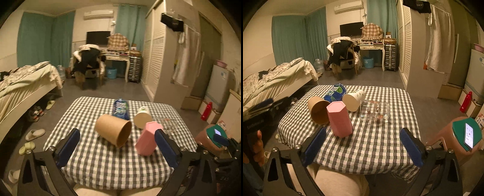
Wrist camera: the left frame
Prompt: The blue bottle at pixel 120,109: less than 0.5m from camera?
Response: Yes.

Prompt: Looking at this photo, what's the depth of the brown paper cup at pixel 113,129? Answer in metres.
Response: 0.23m.

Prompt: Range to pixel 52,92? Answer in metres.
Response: 1.51m.

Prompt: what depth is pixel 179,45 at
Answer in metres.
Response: 0.92m.

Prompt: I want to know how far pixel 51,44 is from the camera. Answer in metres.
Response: 2.27m.

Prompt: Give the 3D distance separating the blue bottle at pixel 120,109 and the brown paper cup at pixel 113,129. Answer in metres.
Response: 0.11m.

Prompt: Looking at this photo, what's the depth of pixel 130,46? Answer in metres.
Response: 2.26m.

